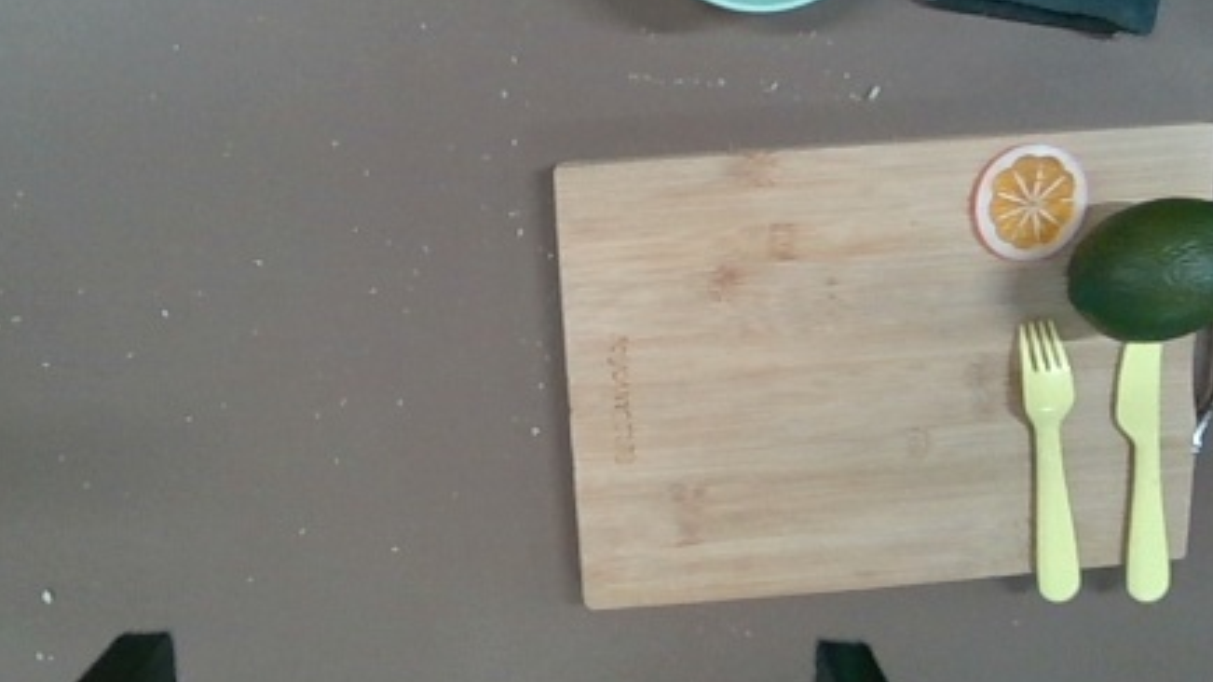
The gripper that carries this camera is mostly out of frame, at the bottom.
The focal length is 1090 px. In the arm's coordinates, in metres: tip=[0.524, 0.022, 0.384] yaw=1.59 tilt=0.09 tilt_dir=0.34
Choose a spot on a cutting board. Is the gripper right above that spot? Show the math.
Cutting board: pixel (789, 322)
Going straight down, the gripper lands at: (525, 238)
Offset right in the picture ≈ 0.131 m
Offset up in the picture ≈ -0.043 m
Picture right, in the arm's axes = (cos(yaw), sin(yaw)) = (cos(1.59), sin(1.59)) = (-0.019, 1.000)
Picture up, in the arm's axes = (-sin(yaw), cos(yaw)) = (-1.000, -0.019)
Move = offset right * picture right + offset up * picture up = 0.131 * (-0.019, 1.000) + (-0.043) * (-1.000, -0.019) = (0.041, 0.132) m
Goal = tip + move = (0.524, 0.022) + (0.041, 0.132) = (0.565, 0.154) m
Distance to move = sqrt(0.041^2 + 0.132^2) = 0.138 m
Lined up (within 0.02 m)? 0.138 >= 0.02, so no
